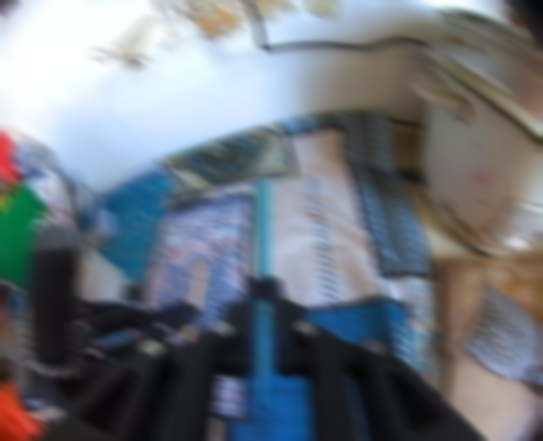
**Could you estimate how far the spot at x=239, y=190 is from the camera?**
0.367 m

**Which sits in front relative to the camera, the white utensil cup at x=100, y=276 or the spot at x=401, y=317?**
the spot at x=401, y=317

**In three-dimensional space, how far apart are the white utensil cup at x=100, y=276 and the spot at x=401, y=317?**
0.420 m

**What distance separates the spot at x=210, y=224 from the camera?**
0.347 m

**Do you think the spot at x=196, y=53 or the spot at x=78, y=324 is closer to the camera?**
the spot at x=78, y=324

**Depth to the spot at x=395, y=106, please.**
0.294 m

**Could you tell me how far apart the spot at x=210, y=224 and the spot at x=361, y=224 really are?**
0.227 m

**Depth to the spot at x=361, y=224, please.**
0.285 m

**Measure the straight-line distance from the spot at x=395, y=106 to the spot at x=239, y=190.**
0.305 m

